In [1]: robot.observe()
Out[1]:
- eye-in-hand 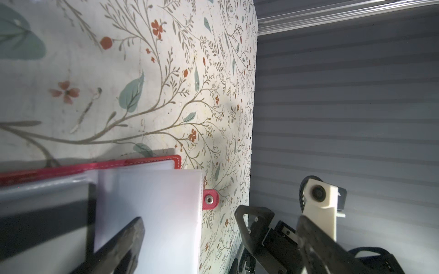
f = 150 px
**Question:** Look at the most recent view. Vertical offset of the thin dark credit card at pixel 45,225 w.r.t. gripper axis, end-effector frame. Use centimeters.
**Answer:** up 2.0 centimeters

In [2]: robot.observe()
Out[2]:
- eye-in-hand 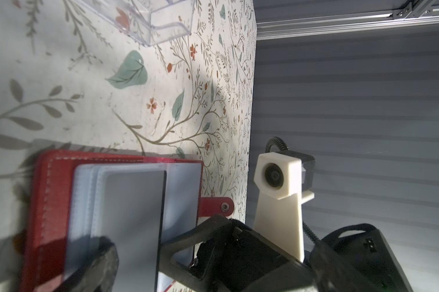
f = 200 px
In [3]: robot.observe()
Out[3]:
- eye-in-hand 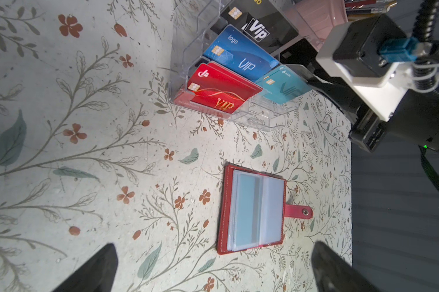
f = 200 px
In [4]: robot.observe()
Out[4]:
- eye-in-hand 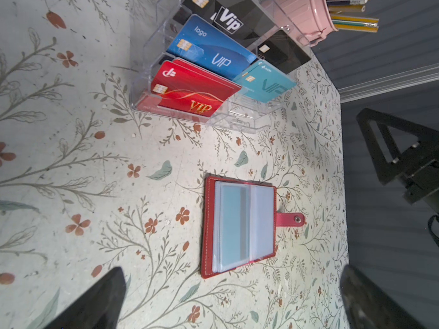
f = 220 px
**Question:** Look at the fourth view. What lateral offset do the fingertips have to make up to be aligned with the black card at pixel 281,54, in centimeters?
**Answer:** right 6.5 centimeters

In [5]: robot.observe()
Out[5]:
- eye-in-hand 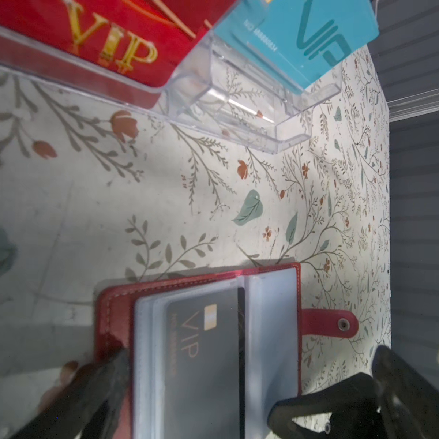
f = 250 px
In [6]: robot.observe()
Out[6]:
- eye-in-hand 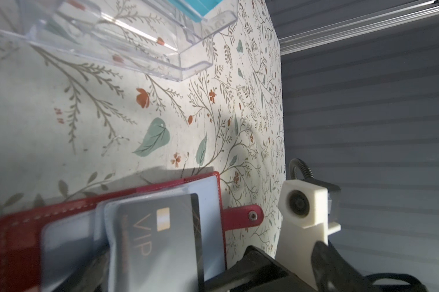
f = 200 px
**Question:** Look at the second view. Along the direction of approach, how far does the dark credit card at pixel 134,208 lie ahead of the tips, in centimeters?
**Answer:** roughly 2.4 centimeters

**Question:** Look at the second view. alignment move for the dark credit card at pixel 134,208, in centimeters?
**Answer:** left 4.5 centimeters, then up 0.5 centimeters

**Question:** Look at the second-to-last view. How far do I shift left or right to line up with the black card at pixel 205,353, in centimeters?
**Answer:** left 2.0 centimeters

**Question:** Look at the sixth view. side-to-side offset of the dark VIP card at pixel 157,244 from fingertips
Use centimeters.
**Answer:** left 3.1 centimeters

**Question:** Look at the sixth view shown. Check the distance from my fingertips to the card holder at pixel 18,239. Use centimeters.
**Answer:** roughly 7.5 centimeters

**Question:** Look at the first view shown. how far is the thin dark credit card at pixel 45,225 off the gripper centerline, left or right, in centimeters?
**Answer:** left 8.2 centimeters

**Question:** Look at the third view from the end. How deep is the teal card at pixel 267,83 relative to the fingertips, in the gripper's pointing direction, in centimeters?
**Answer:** roughly 22.3 centimeters

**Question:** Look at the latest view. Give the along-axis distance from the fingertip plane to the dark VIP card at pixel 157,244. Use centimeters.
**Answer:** roughly 1.4 centimeters

